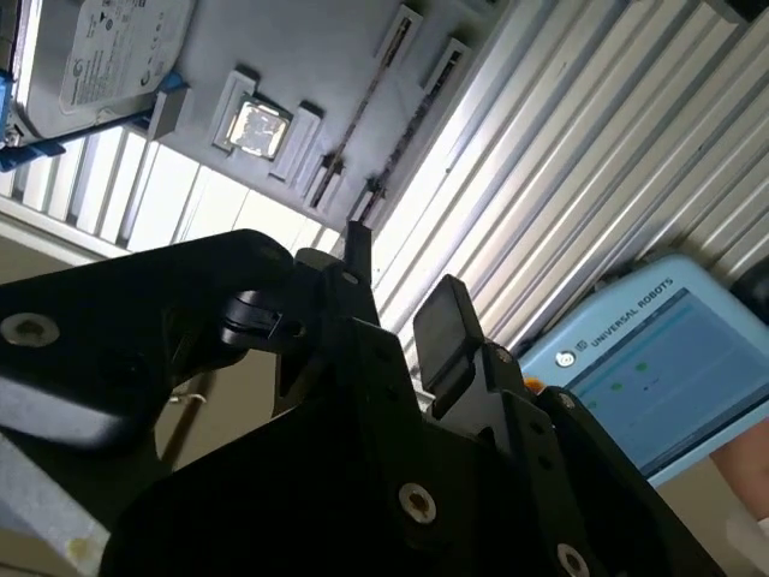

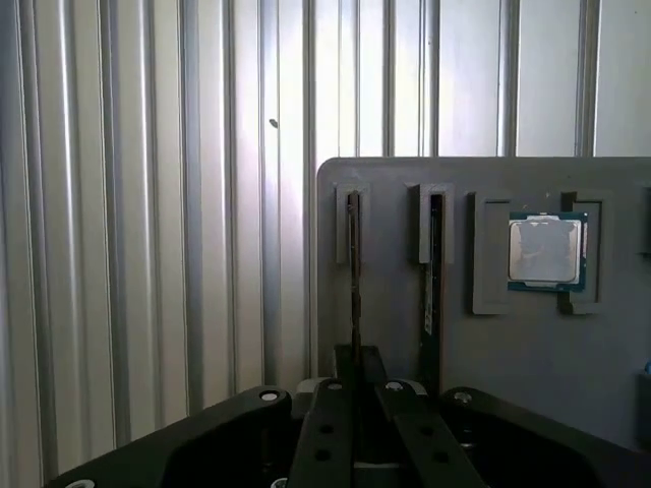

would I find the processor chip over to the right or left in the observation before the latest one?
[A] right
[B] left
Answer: [B]
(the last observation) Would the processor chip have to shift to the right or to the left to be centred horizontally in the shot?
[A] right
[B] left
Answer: [B]
